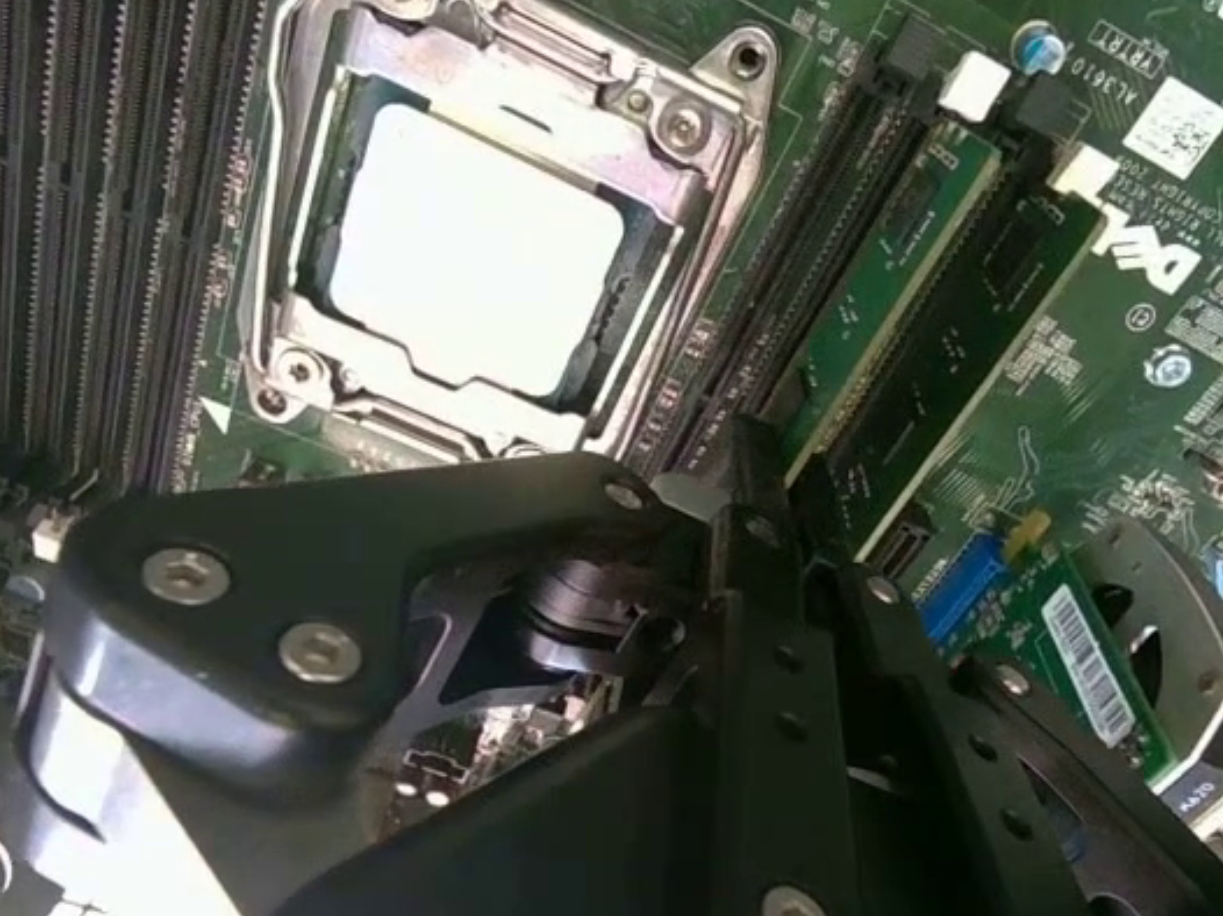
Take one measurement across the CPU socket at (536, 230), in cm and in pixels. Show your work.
Real size ≈ 7.3 cm
Edge pixels: (289, 181), (718, 266)
Size in the image = √((718 − 289)² + (266 − 181)²) = 437 px
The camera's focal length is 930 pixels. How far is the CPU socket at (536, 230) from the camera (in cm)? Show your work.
Distance from the camera = focal length × real size ÷ size in the image = 930 × 7.3 ÷ 437 = 15.5 cm
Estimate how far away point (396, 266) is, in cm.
15.7
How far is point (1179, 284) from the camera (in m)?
0.160
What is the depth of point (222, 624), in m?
0.072
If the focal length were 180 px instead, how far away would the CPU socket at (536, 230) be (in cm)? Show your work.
Distance from the camera = focal length × real size ÷ size in the image = 180 × 7.3 ÷ 437 = 3.0 cm
